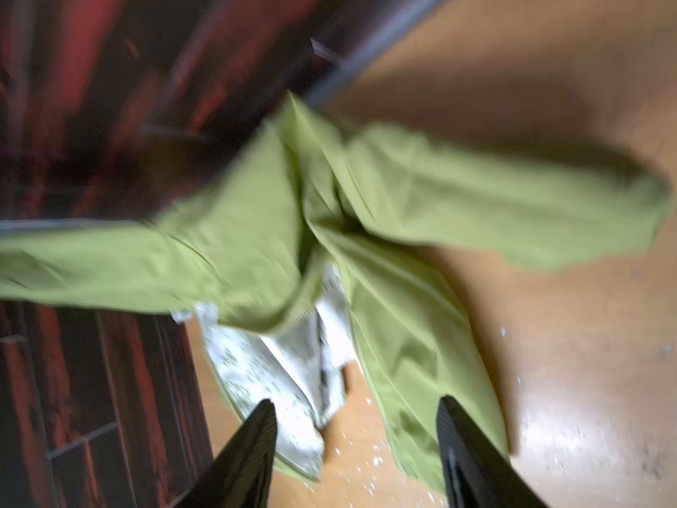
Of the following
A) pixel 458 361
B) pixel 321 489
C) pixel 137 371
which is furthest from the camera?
pixel 137 371

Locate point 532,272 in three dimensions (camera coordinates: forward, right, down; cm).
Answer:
(25.2, 17.9, 1.6)

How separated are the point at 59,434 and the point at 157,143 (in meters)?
0.612

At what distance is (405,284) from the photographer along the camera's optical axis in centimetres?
26.3

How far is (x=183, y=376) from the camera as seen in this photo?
804 mm

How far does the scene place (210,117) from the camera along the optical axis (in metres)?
0.410

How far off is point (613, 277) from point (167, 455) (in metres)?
0.947

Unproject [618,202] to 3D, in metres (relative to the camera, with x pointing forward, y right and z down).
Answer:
(0.152, 0.159, -0.027)

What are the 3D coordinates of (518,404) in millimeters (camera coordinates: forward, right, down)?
(272, 179, 139)

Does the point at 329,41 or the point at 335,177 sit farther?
the point at 329,41

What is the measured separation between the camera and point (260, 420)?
0.265 ft

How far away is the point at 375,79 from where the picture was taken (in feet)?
1.085

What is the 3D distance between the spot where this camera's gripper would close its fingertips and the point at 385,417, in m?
0.278

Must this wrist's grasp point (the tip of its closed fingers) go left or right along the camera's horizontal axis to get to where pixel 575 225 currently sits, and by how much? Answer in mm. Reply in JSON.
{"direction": "right", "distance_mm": 144}

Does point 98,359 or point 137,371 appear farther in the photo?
point 137,371

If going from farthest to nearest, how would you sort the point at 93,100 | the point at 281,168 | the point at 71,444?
the point at 71,444 → the point at 93,100 → the point at 281,168

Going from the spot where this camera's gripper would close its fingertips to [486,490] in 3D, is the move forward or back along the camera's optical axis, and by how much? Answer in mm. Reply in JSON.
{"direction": "back", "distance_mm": 41}

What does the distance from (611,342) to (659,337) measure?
29mm

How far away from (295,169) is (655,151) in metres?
0.285

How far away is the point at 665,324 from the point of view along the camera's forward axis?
0.201m

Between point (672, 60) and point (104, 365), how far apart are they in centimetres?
99.6

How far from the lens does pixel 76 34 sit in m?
0.251

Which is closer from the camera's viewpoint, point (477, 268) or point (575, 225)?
point (575, 225)

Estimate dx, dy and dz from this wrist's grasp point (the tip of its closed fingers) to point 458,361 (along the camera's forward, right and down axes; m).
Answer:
(0.149, 0.102, 0.038)

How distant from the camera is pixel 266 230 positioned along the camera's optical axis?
294 millimetres

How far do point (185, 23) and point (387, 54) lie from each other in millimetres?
203

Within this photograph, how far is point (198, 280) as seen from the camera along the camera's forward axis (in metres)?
0.334
